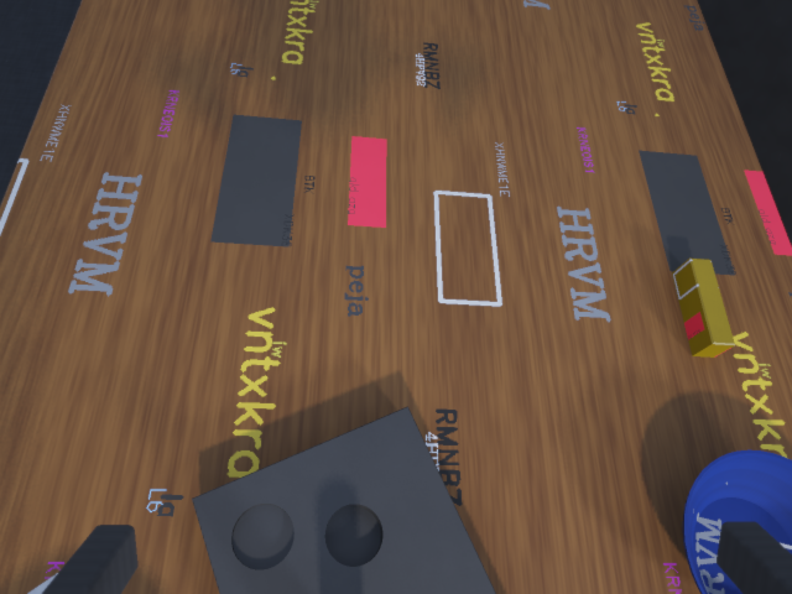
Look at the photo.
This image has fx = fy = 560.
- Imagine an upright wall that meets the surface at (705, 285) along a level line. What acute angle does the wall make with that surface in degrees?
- 89°
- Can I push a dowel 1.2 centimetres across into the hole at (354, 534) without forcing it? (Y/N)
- Y
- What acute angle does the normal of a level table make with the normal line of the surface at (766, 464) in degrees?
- 59°
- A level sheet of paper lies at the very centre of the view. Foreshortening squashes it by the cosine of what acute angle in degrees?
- 28°
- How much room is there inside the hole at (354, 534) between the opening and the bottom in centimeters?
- 1.0 centimetres
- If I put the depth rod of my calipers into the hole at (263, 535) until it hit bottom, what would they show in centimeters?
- 0.4 centimetres
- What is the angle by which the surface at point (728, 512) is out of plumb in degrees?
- 90°
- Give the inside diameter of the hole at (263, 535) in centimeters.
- 2.7 centimetres
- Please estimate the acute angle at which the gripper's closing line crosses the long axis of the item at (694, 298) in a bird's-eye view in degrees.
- 89°
